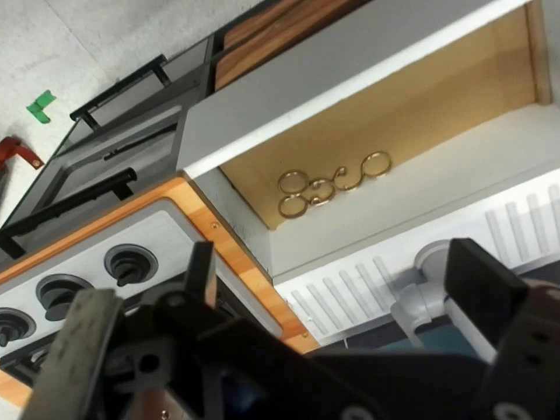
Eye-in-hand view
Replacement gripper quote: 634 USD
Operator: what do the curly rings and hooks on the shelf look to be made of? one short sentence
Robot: They look like shiny gold-toned metal.
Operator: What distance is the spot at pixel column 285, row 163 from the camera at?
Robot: 469 millimetres from the camera.
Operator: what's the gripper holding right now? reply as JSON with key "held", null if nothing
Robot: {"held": null}
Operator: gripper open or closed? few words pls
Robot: wide open
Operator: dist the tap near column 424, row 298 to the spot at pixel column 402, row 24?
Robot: It's about 240 millimetres.
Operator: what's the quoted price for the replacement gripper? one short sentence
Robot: The replacement gripper is quoted at 634 USD.
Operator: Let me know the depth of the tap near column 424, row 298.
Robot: It's 384 millimetres away.
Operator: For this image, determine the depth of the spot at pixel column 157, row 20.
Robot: The camera is 846 millimetres from the spot at pixel column 157, row 20.
